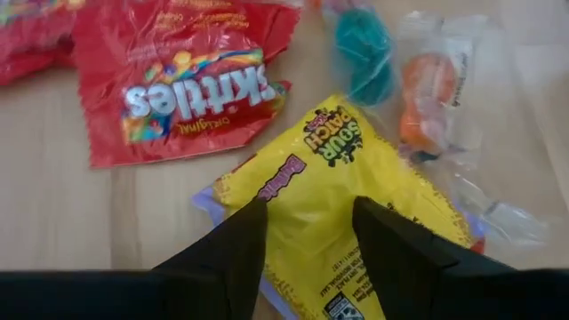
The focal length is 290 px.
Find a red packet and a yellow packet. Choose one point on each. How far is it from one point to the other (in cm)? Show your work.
Red packet: pixel (182, 76), depth ≈ 9.8 cm
Yellow packet: pixel (356, 191), depth ≈ 10.2 cm
Gap across the image ≈ 7.2 cm
Depth gap = 10.2 − 9.8 = 0.4 cm
Total distance = √(gap across the image² + depth gap²) = √(7.2² + 0.4²) = 7.2 cm
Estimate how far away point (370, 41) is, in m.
0.114
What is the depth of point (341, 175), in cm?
10.1
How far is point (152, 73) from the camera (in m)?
0.098
